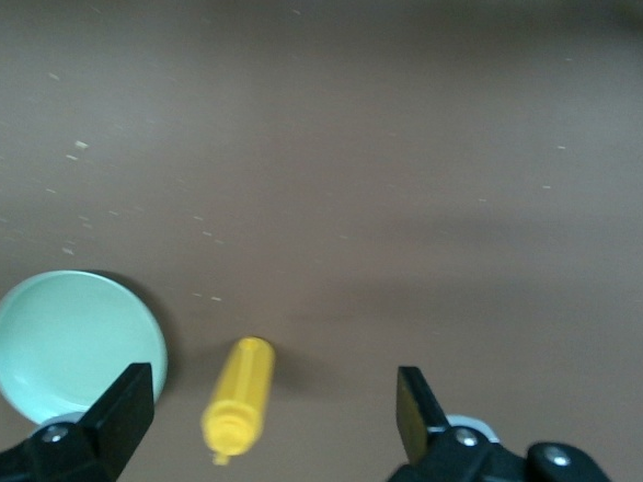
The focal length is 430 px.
the green plate located at (64, 340) lateral displacement from the jaws - left 0.272 m
the green plate located at (64, 340) forward offset from the gripper tips along the gripper's pointing direction - 0.321 m
